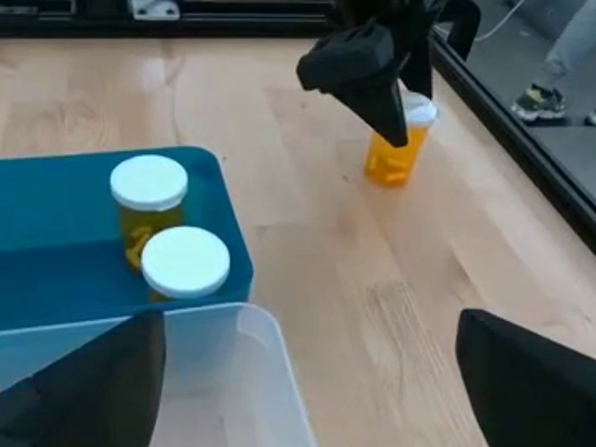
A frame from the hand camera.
Question: How far ahead, along the approach direction, is the amber medicine bottle at <393, 157> from the gripper fingers, in m?
Answer: 0.33

Question: The amber medicine bottle at <393, 157> is on the left or the right of the end effector?
Answer: right

